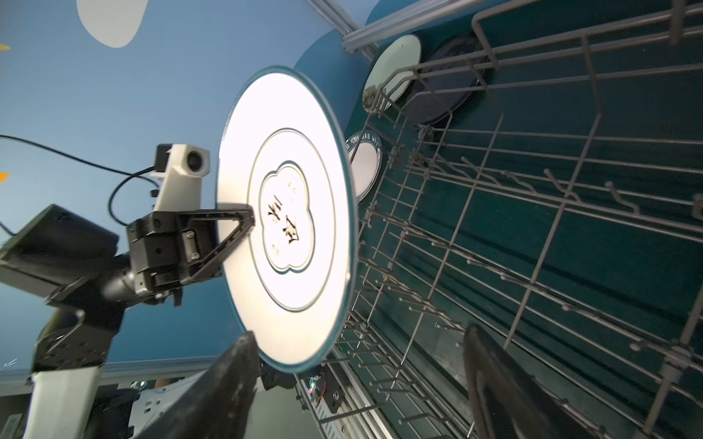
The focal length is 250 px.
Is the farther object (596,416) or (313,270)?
(313,270)

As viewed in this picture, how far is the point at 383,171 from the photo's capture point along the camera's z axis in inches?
22.52

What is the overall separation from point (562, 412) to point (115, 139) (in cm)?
73.4

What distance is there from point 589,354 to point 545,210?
151 mm

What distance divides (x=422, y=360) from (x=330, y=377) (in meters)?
0.216

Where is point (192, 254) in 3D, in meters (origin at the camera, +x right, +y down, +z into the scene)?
(-0.147, 0.046, 0.226)

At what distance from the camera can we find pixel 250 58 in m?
0.618

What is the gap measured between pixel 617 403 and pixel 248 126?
41.4cm

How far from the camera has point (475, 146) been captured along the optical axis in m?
0.413

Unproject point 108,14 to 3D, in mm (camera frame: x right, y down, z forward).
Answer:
(-469, -333, 471)

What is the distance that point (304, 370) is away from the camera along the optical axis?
0.149 m

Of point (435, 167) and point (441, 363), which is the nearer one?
point (441, 363)

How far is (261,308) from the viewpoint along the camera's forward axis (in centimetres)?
20.4

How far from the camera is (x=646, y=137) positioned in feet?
0.872

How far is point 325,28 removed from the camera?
2.303ft

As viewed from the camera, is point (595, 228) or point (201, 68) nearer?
point (595, 228)

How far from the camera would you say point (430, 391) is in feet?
1.174
